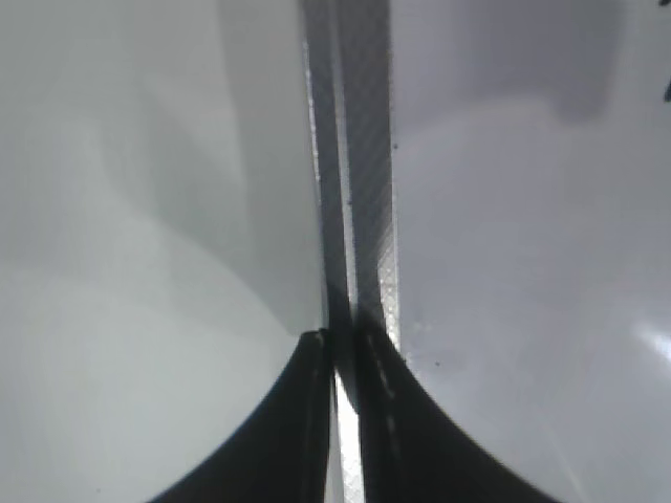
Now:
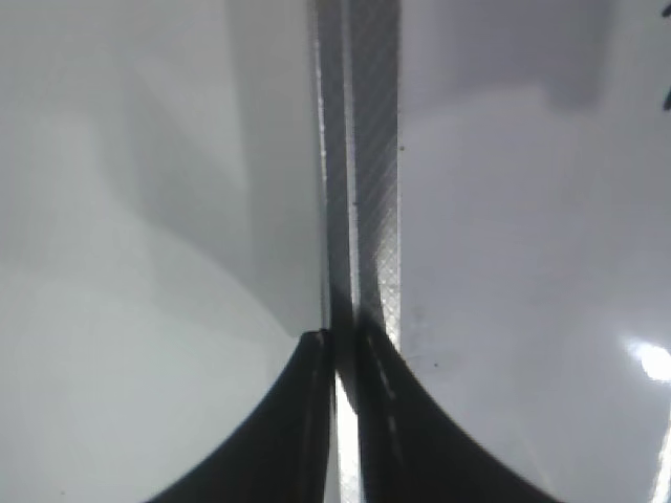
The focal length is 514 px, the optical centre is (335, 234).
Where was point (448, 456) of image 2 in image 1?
on the gripper
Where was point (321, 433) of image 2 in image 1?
on the gripper
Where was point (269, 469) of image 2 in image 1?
on the gripper
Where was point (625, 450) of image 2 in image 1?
out of view
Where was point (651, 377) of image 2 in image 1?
out of view
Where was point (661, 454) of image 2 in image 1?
out of view
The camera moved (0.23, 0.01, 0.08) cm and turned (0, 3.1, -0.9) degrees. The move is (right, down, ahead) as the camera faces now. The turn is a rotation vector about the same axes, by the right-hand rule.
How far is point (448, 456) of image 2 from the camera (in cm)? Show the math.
Match in image 1: it moves with the camera, so can't triangulate
Depth: about 7.1 cm
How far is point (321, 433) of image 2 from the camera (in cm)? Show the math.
Match in image 1: it moves with the camera, so can't triangulate
Depth: about 8.8 cm
